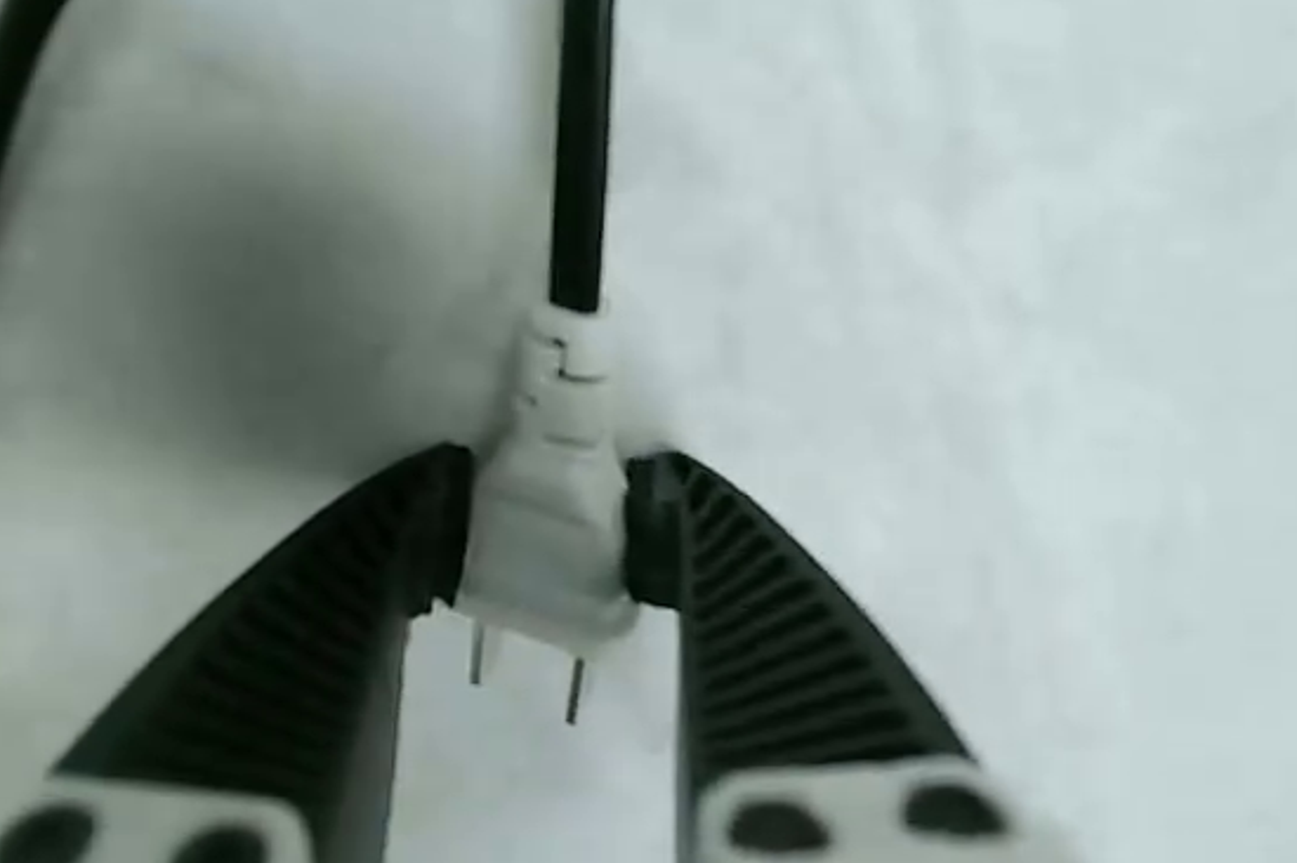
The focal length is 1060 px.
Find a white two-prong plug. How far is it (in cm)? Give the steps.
Location: (557, 399)
Opposite edges: (475, 498), (622, 522)
Size in pixels = sqrt((622 - 475)^2 + (522 - 498)^2) = 149 px
True size ≈ 1.6 cm
Depth = focal length * true size / size in pixels = 1060 * 1.6 / 149 = 11.4 cm
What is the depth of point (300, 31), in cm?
9.0
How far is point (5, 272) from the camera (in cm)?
10.5
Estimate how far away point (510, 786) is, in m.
0.153
